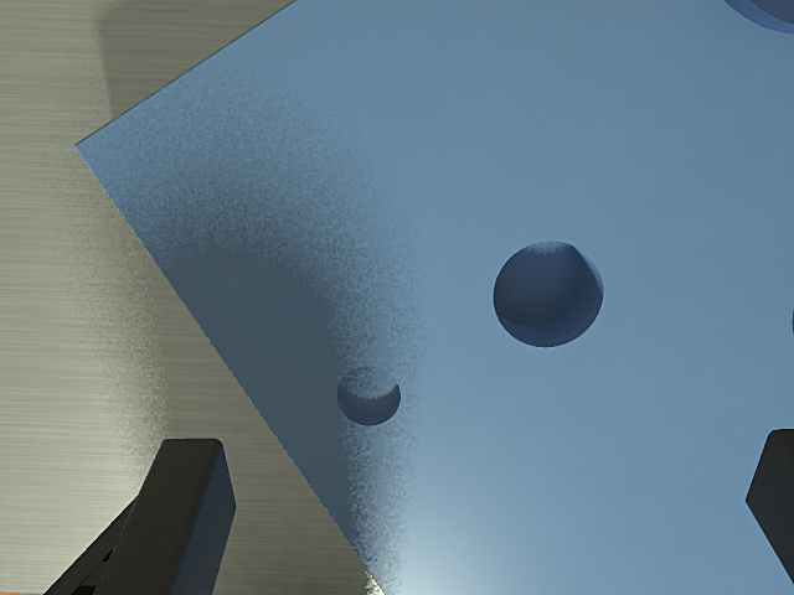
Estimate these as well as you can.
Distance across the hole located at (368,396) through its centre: 1.5 centimetres
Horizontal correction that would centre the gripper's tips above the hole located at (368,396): 2.5 centimetres
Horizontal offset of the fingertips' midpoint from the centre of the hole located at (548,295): 2.1 centimetres
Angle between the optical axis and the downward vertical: 14 deg
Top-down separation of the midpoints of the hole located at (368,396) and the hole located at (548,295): 4.6 centimetres
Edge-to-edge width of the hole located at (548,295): 2.4 centimetres
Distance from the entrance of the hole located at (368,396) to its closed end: 0.4 centimetres
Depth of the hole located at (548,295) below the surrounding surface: 1.6 centimetres
